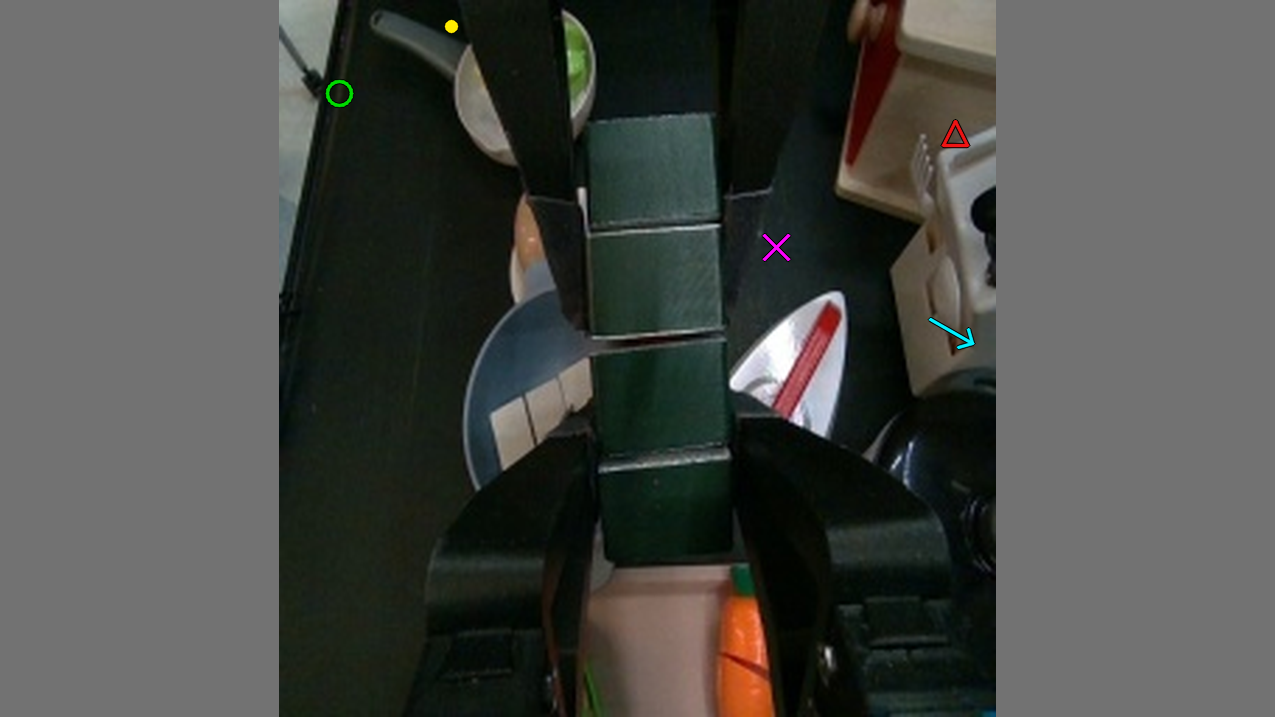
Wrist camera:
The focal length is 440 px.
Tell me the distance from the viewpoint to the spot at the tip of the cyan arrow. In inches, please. 8.8
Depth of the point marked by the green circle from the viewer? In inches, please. 16.6
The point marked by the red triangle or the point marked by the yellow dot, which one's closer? point marked by the red triangle
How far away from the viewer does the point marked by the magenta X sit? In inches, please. 13.4
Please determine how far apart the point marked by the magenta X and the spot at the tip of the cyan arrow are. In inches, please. 5.7
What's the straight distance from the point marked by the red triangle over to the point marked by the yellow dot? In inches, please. 17.4
